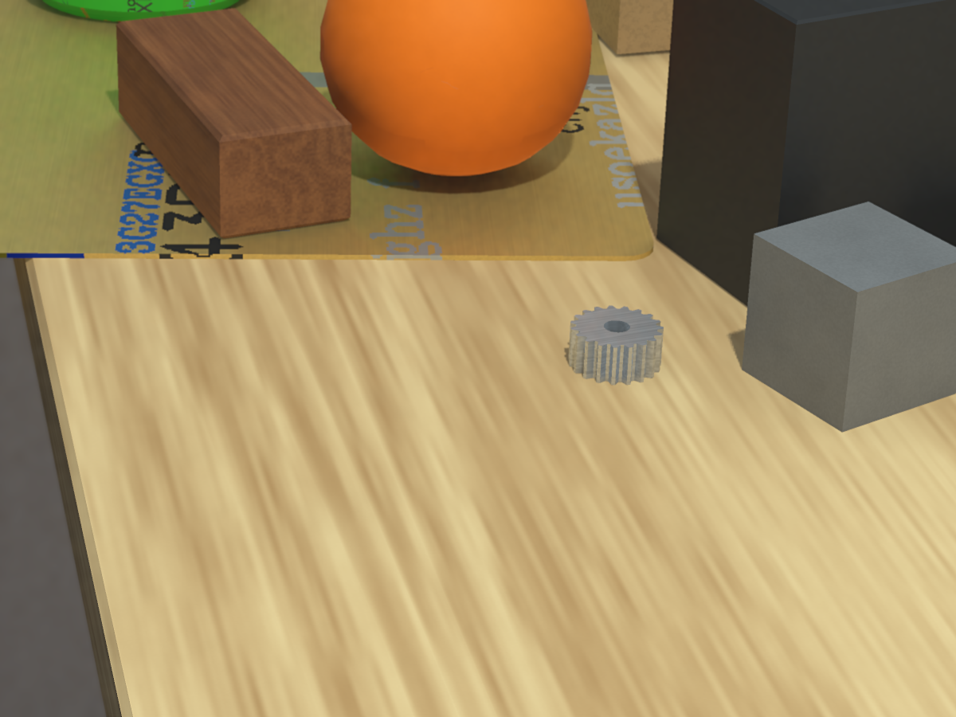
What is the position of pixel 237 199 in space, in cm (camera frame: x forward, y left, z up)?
(74.7, 6.8, 4.5)

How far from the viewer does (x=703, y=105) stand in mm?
728

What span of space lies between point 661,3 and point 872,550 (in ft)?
1.050

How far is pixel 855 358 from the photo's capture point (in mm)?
658

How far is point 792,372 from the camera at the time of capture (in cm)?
67.7

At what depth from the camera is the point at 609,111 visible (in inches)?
33.38

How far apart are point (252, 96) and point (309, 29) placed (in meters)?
0.145

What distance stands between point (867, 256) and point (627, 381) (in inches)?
2.76

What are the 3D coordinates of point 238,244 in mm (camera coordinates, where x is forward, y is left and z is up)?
(750, 68, 33)

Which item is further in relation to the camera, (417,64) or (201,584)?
(417,64)

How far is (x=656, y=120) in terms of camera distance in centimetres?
84.6

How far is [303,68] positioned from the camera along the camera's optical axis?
0.872m

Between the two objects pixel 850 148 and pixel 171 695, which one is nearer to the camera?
pixel 171 695

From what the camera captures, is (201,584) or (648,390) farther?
(648,390)

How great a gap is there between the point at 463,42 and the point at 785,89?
4.15 inches

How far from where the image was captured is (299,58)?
880mm

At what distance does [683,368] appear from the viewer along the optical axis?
69.5 cm

